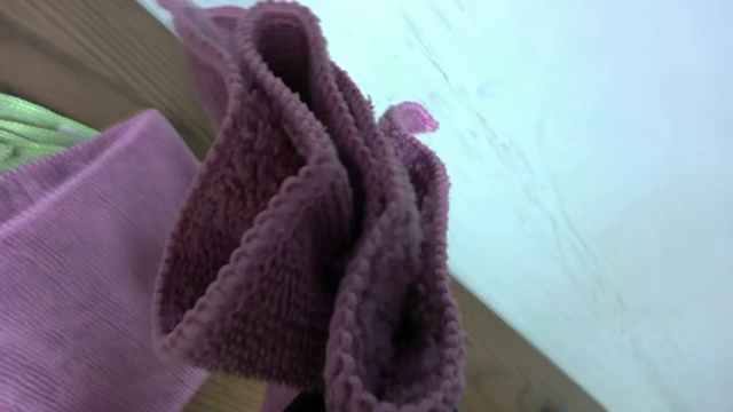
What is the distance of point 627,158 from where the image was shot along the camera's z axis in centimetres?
34.0

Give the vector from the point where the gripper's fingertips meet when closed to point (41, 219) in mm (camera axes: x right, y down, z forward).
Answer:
(-140, -28, 62)

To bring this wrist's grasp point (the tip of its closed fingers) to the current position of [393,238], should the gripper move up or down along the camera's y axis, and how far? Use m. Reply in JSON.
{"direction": "up", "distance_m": 0.028}

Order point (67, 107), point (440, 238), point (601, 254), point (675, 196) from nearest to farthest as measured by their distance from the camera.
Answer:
point (440, 238) → point (67, 107) → point (675, 196) → point (601, 254)

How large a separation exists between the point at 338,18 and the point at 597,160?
0.268 meters

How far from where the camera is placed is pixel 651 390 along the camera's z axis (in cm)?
71.9

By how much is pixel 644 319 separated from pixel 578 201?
11.23 inches

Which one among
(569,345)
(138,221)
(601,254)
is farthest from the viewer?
(569,345)

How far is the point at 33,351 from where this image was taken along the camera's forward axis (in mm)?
156

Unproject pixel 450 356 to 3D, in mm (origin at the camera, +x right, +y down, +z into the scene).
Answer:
(15, 27, 67)

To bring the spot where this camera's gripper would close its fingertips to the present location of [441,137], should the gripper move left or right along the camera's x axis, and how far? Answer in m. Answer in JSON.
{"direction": "right", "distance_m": 0.072}

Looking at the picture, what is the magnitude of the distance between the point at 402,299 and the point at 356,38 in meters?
0.281

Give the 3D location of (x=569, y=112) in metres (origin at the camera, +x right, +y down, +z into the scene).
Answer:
(0.172, -0.081, 0.317)

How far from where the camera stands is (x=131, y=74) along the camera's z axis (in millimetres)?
269

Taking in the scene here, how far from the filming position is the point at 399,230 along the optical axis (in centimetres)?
6.9

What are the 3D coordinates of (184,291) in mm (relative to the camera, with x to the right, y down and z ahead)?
(-38, 18, 77)

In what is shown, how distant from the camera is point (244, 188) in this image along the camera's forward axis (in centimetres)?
7.6

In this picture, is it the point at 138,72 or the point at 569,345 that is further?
the point at 569,345

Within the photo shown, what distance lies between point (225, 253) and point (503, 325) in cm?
57.9

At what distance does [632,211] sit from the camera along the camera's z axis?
386 mm

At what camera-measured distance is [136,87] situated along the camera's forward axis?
270 millimetres

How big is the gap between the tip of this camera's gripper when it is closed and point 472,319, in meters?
0.462

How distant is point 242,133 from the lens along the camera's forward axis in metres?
0.073

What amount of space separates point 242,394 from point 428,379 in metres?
0.265

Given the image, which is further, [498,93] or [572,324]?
[572,324]

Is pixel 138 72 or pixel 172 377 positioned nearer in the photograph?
pixel 172 377

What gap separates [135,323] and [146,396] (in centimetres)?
3.8
